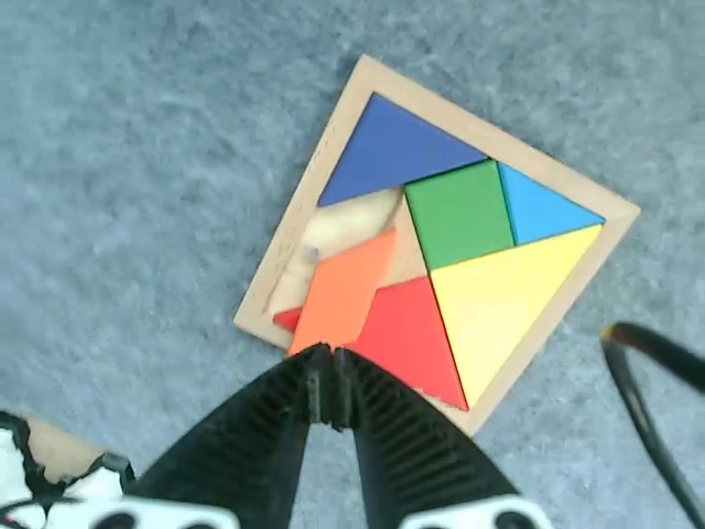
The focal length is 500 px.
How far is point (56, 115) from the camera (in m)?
0.192
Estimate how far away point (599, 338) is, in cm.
21.7
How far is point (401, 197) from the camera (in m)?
0.191
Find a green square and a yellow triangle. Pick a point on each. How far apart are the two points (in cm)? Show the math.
Green square: at (462, 213), depth ~ 19.1 cm
Yellow triangle: at (501, 303), depth ~ 20.4 cm
Offset across the image ~ 4.0 cm
Depth offset = 20.4 - 19.1 = 1.3 cm
Straight-line distance = sqrt(offset across the image**2 + depth offset**2) = sqrt(4.0**2 + 1.3**2) = 4.2 cm
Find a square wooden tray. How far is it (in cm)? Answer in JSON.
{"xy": [281, 263], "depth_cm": 20.2}
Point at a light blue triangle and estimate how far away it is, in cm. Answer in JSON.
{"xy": [539, 211], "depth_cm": 19.1}
